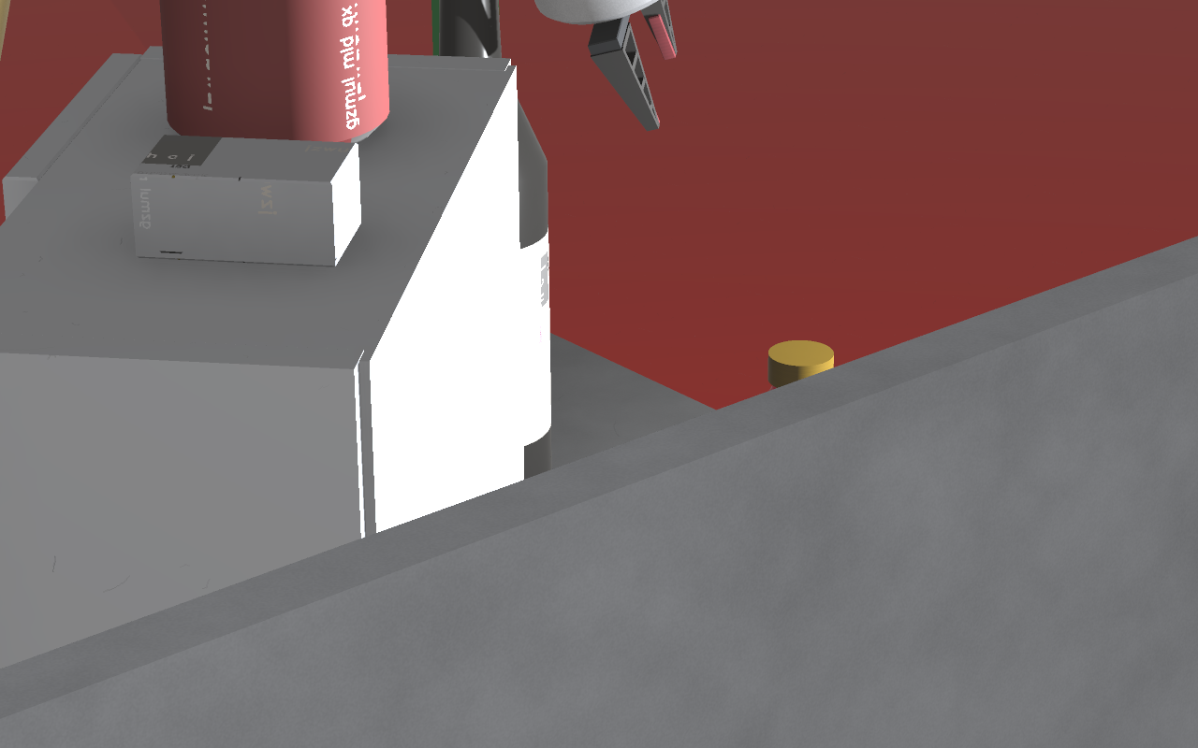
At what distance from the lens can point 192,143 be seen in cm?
114.3

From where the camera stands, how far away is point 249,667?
2.456 feet

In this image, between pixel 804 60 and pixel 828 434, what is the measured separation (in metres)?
3.64

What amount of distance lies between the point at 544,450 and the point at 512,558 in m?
0.88

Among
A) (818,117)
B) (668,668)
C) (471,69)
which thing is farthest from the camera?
(818,117)

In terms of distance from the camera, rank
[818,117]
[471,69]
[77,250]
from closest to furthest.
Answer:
[77,250]
[471,69]
[818,117]

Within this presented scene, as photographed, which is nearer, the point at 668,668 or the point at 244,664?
the point at 244,664

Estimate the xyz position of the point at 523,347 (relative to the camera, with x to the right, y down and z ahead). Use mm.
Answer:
(-39, -14, 1636)

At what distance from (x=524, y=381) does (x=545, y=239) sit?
0.07 metres

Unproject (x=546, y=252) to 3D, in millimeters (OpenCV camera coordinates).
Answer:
(-27, -62, 1636)

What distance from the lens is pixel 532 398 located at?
1652 millimetres

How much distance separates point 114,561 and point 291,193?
142 mm

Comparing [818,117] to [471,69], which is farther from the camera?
[818,117]

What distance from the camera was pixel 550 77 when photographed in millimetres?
4399

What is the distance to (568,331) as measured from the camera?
3.57 meters

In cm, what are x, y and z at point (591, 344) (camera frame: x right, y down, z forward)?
(-0.8, -3.3, 353.9)

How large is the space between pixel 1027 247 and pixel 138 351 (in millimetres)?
2832

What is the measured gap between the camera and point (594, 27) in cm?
145.9

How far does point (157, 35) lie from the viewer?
180.61 inches

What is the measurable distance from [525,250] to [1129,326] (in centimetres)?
71.6

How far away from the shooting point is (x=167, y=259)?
112.6 centimetres

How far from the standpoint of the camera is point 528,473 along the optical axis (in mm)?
1666
